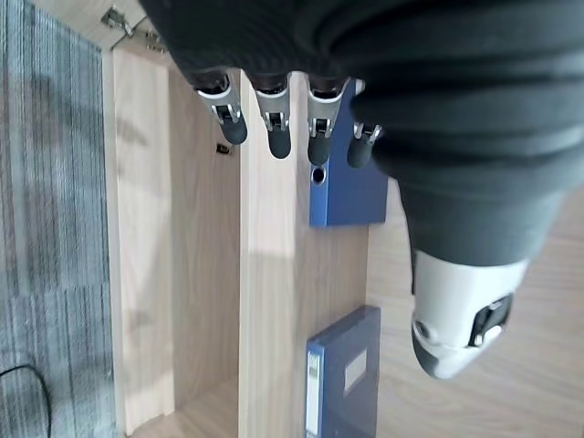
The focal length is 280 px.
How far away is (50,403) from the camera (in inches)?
22.65

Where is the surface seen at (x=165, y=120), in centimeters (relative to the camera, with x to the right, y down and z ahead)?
(-28.8, -25.1, 62.7)

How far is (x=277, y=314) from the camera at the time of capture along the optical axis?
1.328ft

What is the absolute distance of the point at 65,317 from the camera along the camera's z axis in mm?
587

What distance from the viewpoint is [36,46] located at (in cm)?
51.2

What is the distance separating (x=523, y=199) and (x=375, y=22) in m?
0.04

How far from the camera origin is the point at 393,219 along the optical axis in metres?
0.59

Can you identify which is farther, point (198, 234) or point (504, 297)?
point (198, 234)

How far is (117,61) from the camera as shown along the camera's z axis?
554 millimetres

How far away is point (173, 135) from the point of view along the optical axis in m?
0.64

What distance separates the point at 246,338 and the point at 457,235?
1.138 feet

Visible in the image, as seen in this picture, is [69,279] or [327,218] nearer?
[327,218]

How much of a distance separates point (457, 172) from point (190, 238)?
2.297 ft

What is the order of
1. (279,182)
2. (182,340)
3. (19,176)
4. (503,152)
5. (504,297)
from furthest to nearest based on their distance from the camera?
1. (182,340)
2. (19,176)
3. (279,182)
4. (504,297)
5. (503,152)

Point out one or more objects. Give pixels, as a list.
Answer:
- blue binder (342, 383)

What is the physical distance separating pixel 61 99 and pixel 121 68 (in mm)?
129

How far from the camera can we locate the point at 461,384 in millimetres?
531

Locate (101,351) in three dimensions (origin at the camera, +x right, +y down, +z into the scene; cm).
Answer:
(-43.8, 26.2, 64.0)
